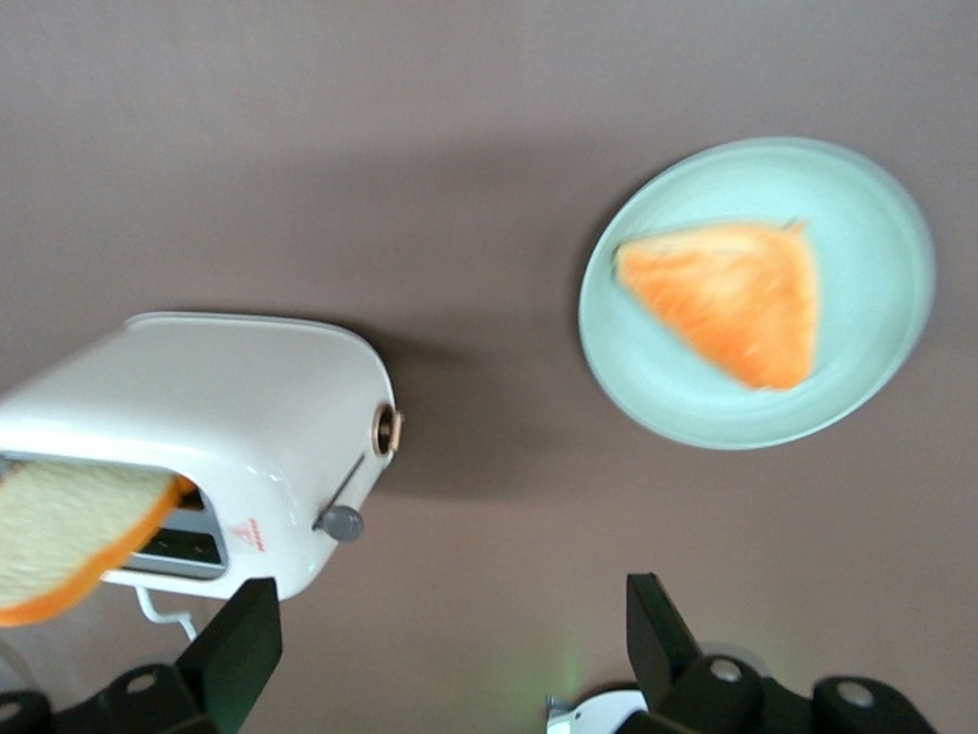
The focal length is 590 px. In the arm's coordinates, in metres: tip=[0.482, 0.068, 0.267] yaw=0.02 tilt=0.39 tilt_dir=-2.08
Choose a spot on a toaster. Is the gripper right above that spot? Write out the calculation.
Toaster: pixel (272, 412)
Where the gripper would land: (563, 266)
Error right in the picture ~ -0.154 m
Error up in the picture ~ -0.055 m
Picture right, in the arm's axes = (cos(yaw), sin(yaw)) = (cos(0.02), sin(0.02)) = (1.000, 0.020)
Picture up, in the arm's axes = (-sin(yaw), cos(yaw)) = (-0.020, 1.000)
Move = error right * picture right + error up * picture up = -0.154 * (1.000, 0.020) + (-0.055) * (-0.020, 1.000) = (-0.153, -0.058) m
Target = tip + move = (0.482, 0.068) + (-0.153, -0.058) = (0.329, 0.010) m
Distance to move = sqrt((-0.153)**2 + (-0.058)**2) = 0.164 m
Lined up (within 0.02 m)? 0.164 >= 0.02, so no
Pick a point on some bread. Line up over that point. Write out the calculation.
Bread: pixel (731, 286)
Where the gripper would land: (563, 266)
Error right in the picture ~ 0.099 m
Error up in the picture ~ 0.006 m, after correcting for the viewing angle (in raw pixels, the point is below the landing spot)
Picture right, in the arm's axes = (cos(yaw), sin(yaw)) = (cos(0.02), sin(0.02)) = (1.000, 0.020)
Picture up, in the arm's axes = (-sin(yaw), cos(yaw)) = (-0.020, 1.000)
Move = error right * picture right + error up * picture up = 0.099 * (1.000, 0.020) + 0.006 * (-0.020, 1.000) = (0.099, 0.008) m
Target = tip + move = (0.482, 0.068) + (0.099, 0.008) = (0.581, 0.076) m
Distance to move = sqrt(0.099**2 + 0.008**2) = 0.099 m
Lined up to begin with (within 0.02 m)? 0.099 >= 0.02, so no
